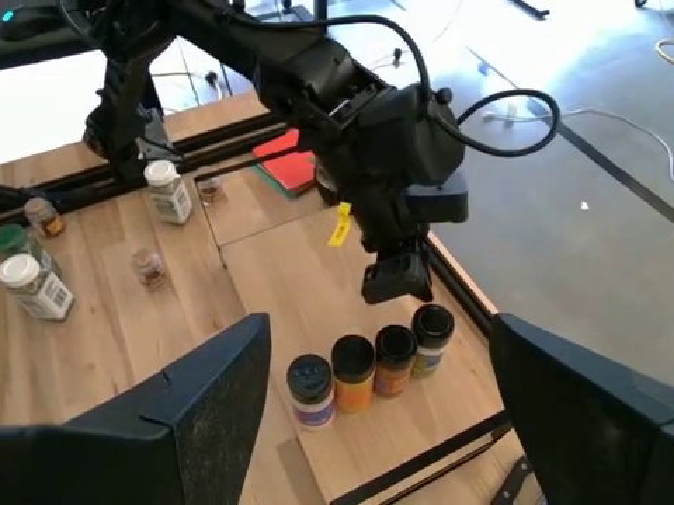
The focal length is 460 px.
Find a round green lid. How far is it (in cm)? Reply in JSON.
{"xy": [9, 237], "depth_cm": 60.7}
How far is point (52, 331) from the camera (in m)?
0.64
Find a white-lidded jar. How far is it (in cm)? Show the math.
Position in the image: (37, 286)
Edge pixels: (7, 259), (65, 316)
Span in pixels = sqrt((65 - 7)**2 + (316 - 259)**2) = 81 px
True span ~ 11.1 cm
Depth = focal length * true span / span in pixels = 460 * 11.1 / 81 = 63.0 cm
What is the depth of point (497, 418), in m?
0.39
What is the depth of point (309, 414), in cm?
46.9
